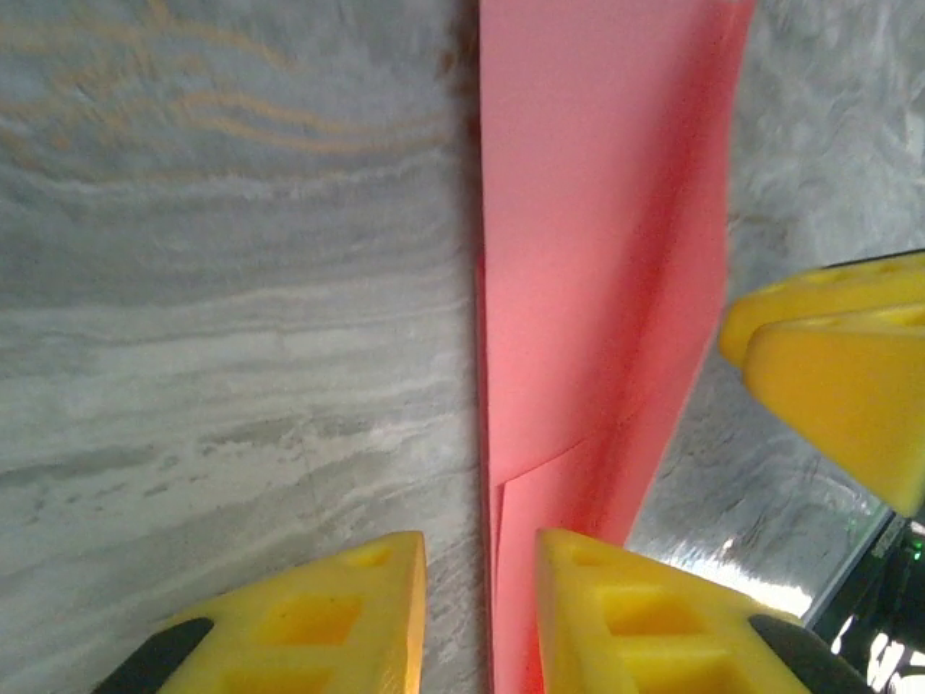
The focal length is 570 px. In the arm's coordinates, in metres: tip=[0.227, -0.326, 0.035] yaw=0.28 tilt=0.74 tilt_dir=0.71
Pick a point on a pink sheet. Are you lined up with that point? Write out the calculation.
Pink sheet: pixel (609, 93)
Where the gripper would land if lowered vertically: (408, 517)
Offset right in the image: about 0.050 m
Offset up in the image: about 0.084 m
Image right, in the arm's axes = (cos(yaw), sin(yaw)) = (cos(0.28), sin(0.28)) = (0.961, 0.276)
Image up, in the arm's axes = (-sin(yaw), cos(yaw)) = (-0.276, 0.961)
Move = offset right * image right + offset up * image up = 0.050 * (0.961, 0.276) + 0.084 * (-0.276, 0.961) = (0.025, 0.095) m
New position = tip + move = (0.227, -0.326) + (0.025, 0.095) = (0.252, -0.231) m
Length of the move = sqrt(0.025^2 + 0.095^2) = 0.098 m
Lined up (within 0.02 m)? 0.098 >= 0.02, so no
